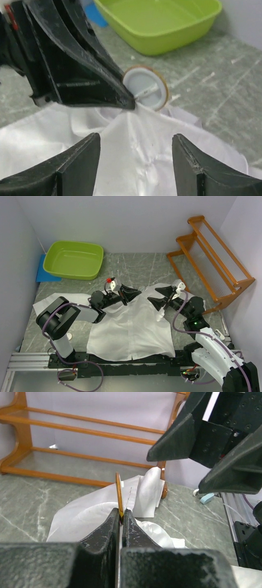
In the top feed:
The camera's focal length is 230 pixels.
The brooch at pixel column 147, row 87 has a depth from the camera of 19.1 centimetres.
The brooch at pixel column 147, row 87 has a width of 4.2 centimetres.
